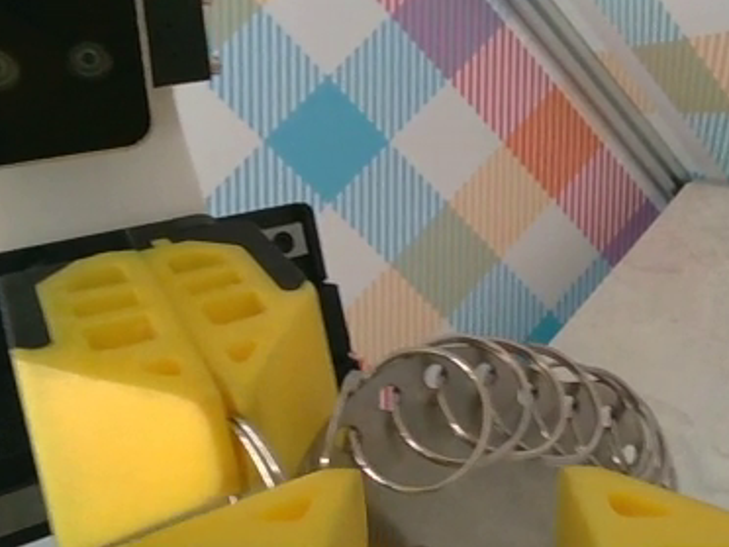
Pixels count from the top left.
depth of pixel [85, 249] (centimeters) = 18.2
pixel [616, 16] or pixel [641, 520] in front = pixel [641, 520]
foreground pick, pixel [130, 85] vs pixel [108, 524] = pixel [108, 524]
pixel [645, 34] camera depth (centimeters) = 66.7
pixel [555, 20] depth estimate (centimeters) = 75.5
